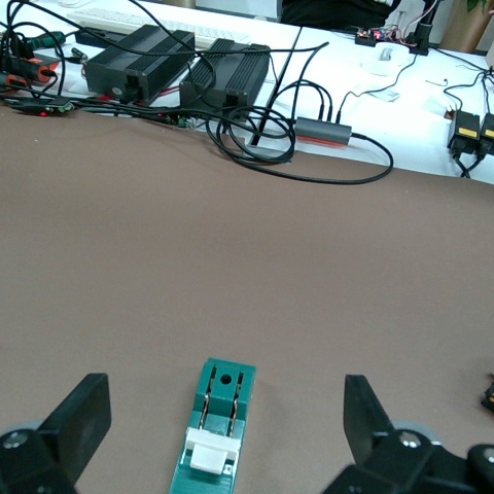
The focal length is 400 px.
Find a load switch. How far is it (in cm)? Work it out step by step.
Location: (215, 432)
Edges: (188, 424), (243, 435)
Apparent size = sqrt((243 - 188)**2 + (435 - 424)**2) = 56 px
True size ~ 4.2 cm
Distance = focal length * true size / apparent size = 400 * 4.2 / 56 = 30.0 cm
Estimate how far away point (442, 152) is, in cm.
70.2
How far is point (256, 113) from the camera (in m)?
0.673
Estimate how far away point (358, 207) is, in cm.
55.6
